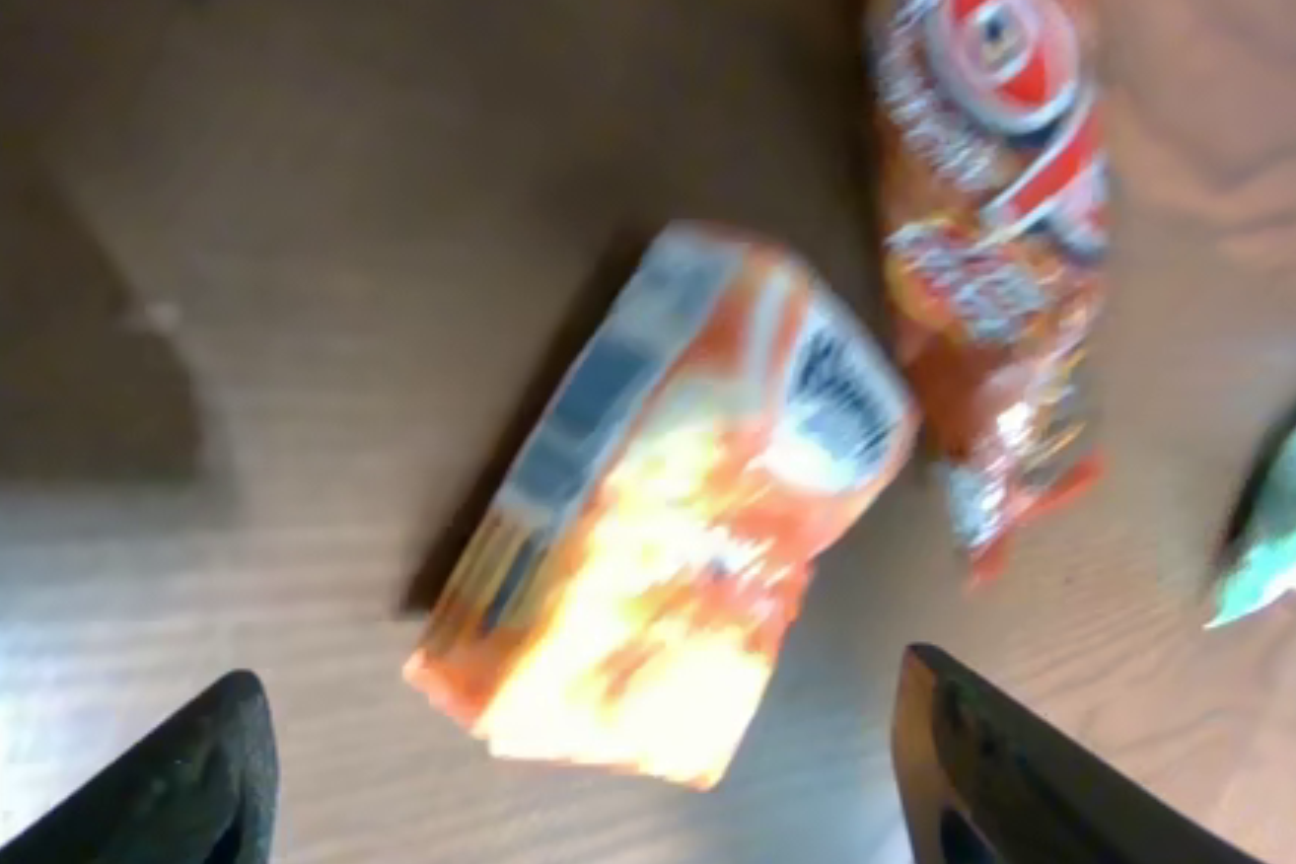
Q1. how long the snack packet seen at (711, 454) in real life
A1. 3.0 inches.

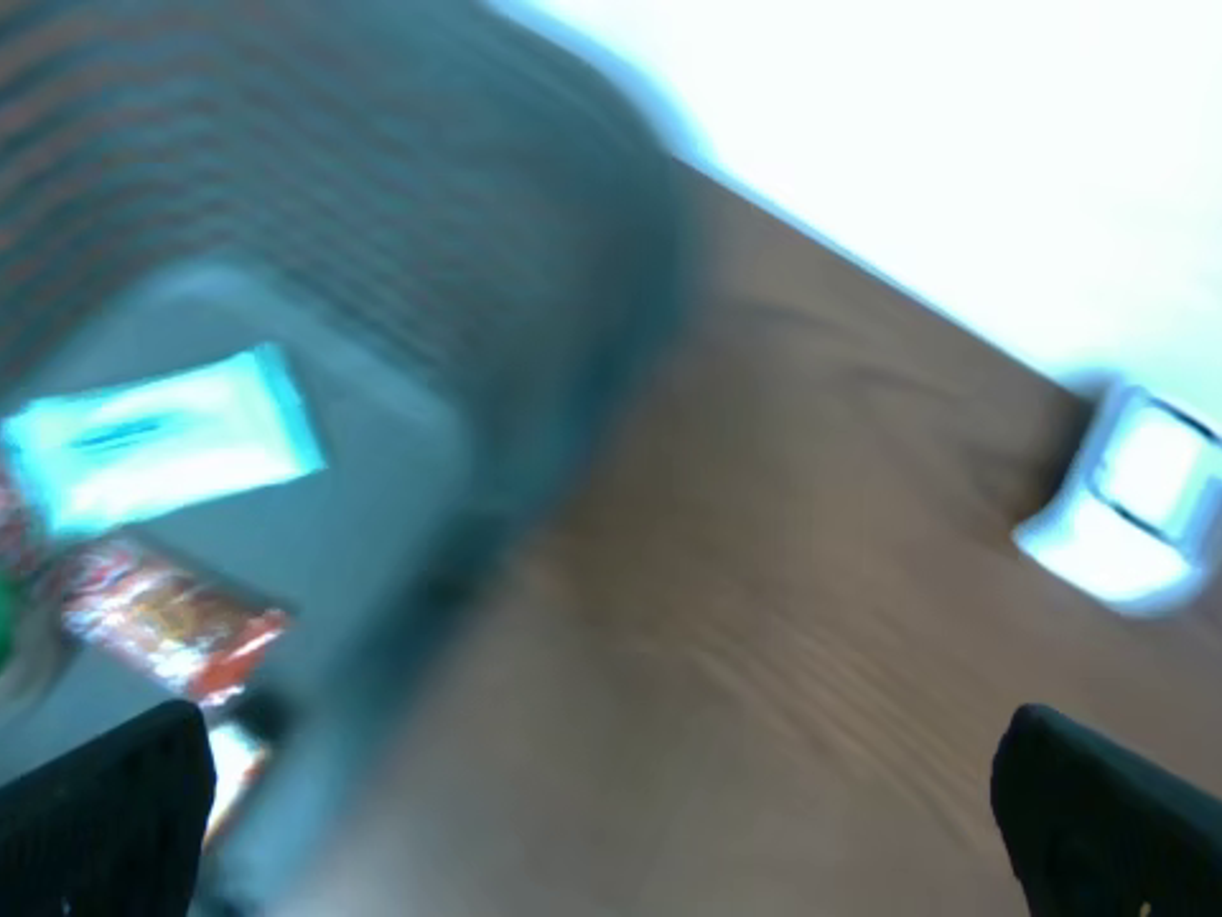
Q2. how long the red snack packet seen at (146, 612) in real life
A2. 4.2 inches.

